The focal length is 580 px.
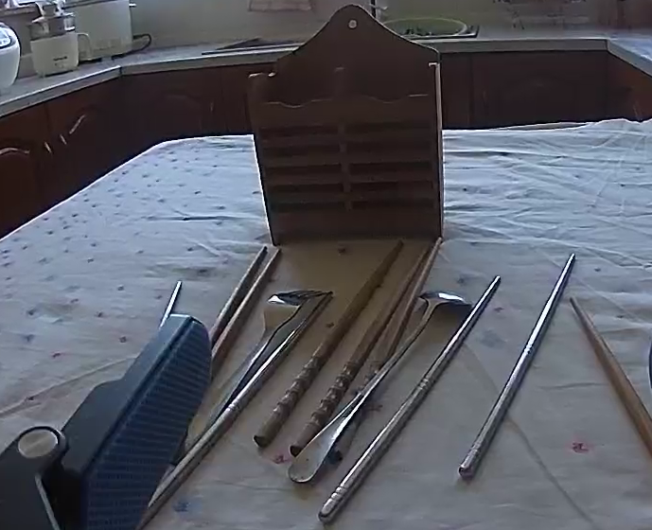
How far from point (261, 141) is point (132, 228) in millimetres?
176

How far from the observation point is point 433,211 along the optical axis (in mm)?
446

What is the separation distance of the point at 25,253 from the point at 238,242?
21.7 centimetres

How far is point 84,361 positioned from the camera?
34.4 centimetres

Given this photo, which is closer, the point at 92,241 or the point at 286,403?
the point at 286,403

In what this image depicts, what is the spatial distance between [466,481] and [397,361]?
9.7cm

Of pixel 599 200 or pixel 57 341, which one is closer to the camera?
pixel 57 341

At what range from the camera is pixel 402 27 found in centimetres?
161.7

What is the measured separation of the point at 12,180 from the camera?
50.77 inches

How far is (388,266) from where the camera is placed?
1.382 feet

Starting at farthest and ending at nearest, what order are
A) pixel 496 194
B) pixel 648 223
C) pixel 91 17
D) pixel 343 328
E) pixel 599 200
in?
pixel 91 17 → pixel 496 194 → pixel 599 200 → pixel 648 223 → pixel 343 328

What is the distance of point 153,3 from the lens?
213.4 centimetres

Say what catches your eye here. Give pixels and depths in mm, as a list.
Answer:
- spoon (324, 447): 261 mm
- brown wooden utensil holder (350, 142): 435 mm

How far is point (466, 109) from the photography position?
57.31 inches

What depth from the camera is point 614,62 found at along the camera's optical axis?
1210mm

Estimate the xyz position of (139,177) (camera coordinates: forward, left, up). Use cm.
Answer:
(70.6, 23.7, 10.2)

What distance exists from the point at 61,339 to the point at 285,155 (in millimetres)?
221

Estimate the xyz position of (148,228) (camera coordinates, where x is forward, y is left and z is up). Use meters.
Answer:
(0.536, 0.169, 0.029)
